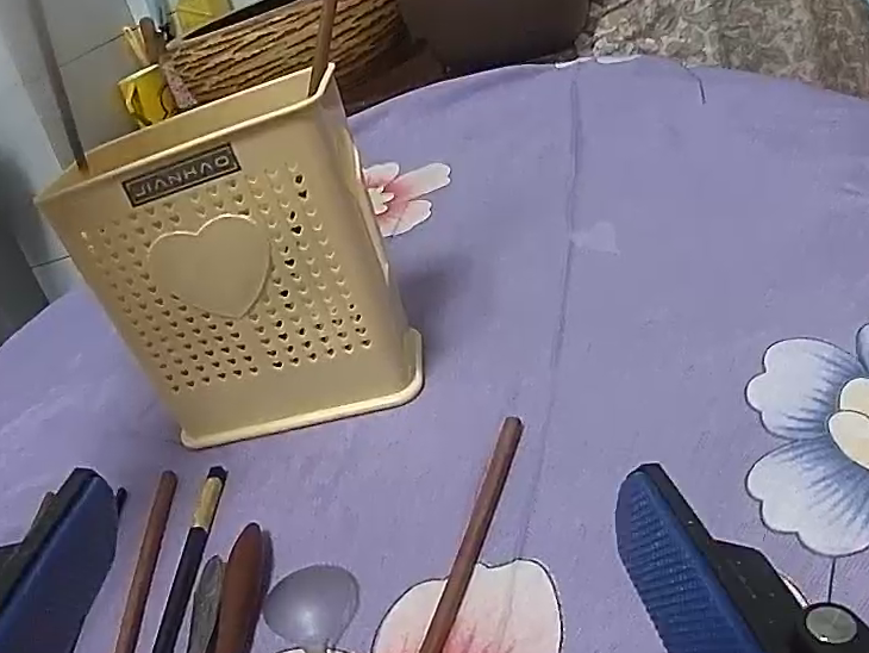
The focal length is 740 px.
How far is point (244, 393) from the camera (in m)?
0.358
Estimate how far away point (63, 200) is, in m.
0.304
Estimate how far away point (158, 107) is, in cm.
127.3
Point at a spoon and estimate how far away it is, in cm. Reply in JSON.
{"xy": [314, 602], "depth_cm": 26.1}
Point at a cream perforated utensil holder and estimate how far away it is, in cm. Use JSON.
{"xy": [222, 231], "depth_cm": 31.0}
